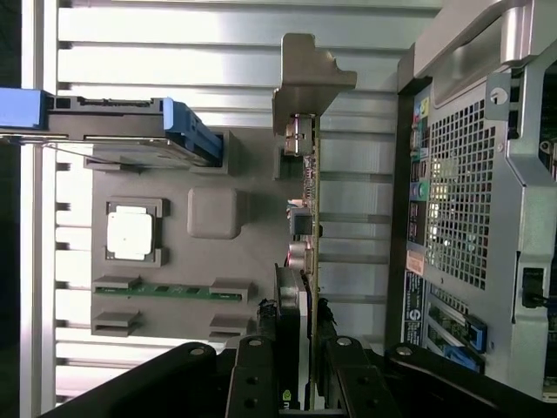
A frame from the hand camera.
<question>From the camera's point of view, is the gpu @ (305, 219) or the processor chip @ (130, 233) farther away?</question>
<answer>The processor chip.</answer>
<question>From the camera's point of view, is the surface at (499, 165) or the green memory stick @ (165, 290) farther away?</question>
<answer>The green memory stick @ (165, 290).</answer>
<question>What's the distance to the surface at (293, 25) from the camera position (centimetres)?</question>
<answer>~32.7 centimetres.</answer>
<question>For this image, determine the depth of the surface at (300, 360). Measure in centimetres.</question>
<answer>~12.7 centimetres.</answer>
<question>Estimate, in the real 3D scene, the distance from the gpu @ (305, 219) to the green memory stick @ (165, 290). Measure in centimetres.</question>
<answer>~22.0 centimetres.</answer>
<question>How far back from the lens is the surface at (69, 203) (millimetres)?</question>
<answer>~344 millimetres.</answer>
